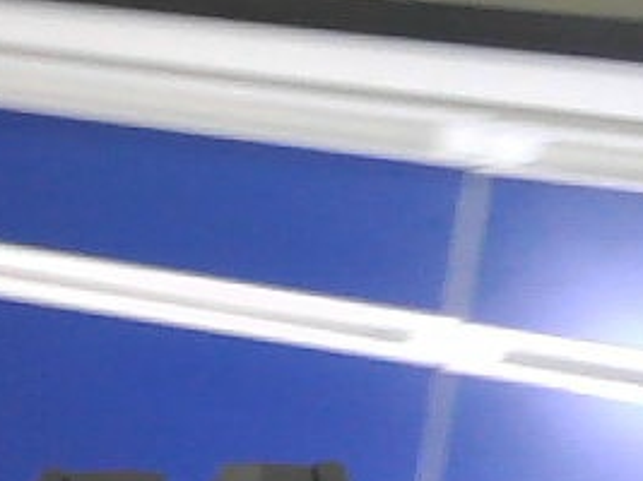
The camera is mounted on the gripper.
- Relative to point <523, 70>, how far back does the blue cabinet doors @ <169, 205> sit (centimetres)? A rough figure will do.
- roughly 10 cm
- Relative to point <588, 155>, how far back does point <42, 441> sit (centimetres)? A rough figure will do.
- roughly 18 cm
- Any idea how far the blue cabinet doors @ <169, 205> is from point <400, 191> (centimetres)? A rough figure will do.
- roughly 14 cm
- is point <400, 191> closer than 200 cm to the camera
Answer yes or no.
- yes
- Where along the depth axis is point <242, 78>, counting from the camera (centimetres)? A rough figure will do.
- roughly 64 cm
